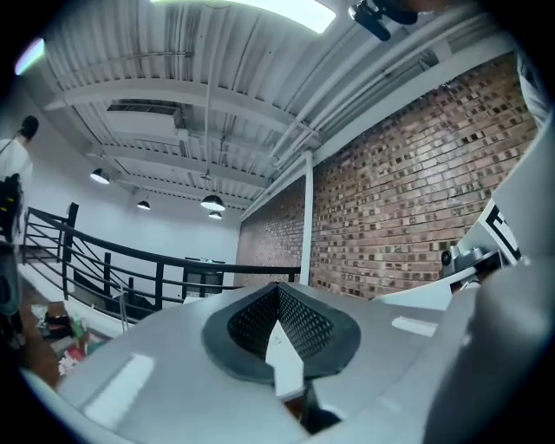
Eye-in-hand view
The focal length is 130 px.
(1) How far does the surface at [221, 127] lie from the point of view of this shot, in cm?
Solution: 184.7 centimetres.
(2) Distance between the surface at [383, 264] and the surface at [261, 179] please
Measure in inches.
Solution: 125.3 inches.
